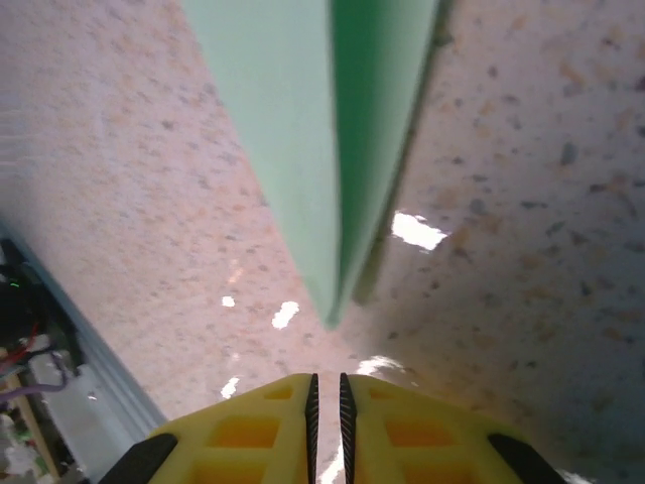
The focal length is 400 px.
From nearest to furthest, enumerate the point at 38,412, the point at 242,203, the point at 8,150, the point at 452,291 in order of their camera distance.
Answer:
the point at 452,291, the point at 242,203, the point at 8,150, the point at 38,412

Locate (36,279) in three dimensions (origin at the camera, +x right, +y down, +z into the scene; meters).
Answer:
(-0.291, 0.034, 0.396)

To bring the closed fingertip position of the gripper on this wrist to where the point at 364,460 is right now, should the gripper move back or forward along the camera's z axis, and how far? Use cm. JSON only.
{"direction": "back", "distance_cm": 3.4}

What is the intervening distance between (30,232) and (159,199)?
11.23 inches

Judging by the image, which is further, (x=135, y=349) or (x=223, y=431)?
(x=135, y=349)

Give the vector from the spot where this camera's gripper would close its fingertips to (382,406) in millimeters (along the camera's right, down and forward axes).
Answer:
(9, -5, -21)

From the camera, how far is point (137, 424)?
308 mm

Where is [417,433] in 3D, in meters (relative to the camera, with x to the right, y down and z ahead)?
(0.017, 0.033, 0.070)

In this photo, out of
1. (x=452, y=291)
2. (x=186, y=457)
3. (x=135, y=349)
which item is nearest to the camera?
(x=186, y=457)

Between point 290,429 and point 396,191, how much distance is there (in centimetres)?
4.8

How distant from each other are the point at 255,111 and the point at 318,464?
0.115 m

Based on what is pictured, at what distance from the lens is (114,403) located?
345mm

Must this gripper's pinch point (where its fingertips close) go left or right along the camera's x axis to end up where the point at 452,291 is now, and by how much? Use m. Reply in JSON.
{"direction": "right", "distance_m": 0.024}

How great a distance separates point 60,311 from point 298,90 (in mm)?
387

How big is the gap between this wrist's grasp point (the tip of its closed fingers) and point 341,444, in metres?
0.039

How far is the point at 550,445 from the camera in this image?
0.073 meters

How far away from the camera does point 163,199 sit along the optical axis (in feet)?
0.489

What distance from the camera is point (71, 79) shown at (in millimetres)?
173

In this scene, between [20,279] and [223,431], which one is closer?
[223,431]

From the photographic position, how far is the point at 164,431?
64mm

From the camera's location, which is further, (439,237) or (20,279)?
(20,279)

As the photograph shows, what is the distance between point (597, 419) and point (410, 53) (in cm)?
6.8

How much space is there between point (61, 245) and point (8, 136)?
0.299ft

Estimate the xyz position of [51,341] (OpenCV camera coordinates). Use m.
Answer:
(-0.270, 0.095, 0.388)

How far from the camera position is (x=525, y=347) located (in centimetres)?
7.1

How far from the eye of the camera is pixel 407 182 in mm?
76

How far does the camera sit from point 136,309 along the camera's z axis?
21.5 cm
